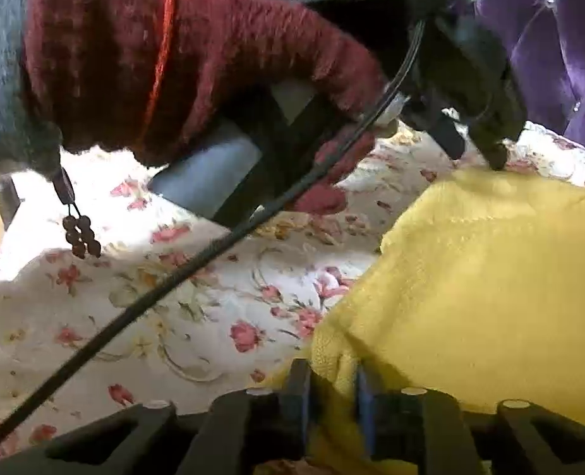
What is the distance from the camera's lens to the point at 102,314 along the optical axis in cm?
16.9

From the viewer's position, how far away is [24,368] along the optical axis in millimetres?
140

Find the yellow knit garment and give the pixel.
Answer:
[565, 316]

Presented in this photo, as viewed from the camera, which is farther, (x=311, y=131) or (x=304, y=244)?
(x=304, y=244)

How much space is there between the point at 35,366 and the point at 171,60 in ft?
0.370

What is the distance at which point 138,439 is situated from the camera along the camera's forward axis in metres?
0.071

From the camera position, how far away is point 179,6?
0.461 ft

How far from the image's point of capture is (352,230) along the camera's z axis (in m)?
0.274

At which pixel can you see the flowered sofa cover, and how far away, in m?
(182,343), 0.172 m

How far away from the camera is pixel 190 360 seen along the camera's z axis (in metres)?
0.166

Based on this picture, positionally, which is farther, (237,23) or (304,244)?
(304,244)

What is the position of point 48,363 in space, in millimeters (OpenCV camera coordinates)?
(-86, 42, 144)

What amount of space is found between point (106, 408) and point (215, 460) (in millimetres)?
91

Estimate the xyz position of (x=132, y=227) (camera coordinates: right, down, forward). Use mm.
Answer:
(-99, -7, 282)

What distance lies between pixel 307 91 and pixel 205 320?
3.89 inches

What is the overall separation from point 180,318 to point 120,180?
0.199 metres

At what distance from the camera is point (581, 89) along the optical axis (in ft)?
1.369

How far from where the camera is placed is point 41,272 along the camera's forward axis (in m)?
0.177

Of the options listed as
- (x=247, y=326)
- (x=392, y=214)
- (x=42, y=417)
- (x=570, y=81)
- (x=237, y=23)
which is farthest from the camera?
(x=570, y=81)
